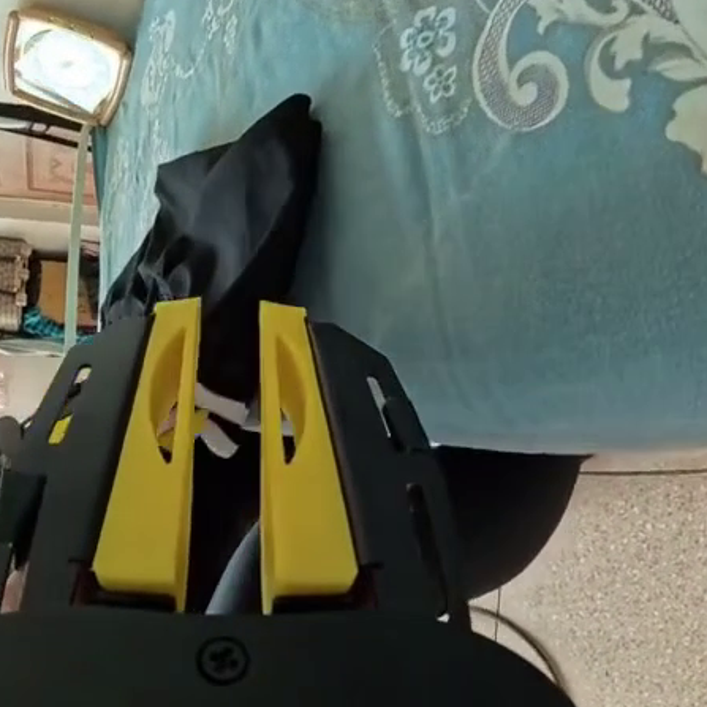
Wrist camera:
Input: Would you say point (514, 306) sits under 0.11 metres away from the camera? True or false?
Output: False
Input: Where along the depth axis is point (584, 313), counting from the camera (meters)?
Output: Close to 0.144 metres.
Input: Which sits further from the lens, point (34, 124) or point (571, 423)?
Output: That's point (34, 124).
Input: the depth at point (59, 212) (meters)?
Output: 1.987 metres, roughly.
Input: Say how far point (514, 306) is from point (571, 423). In meters, please.
Output: Somewhere around 0.048 metres.
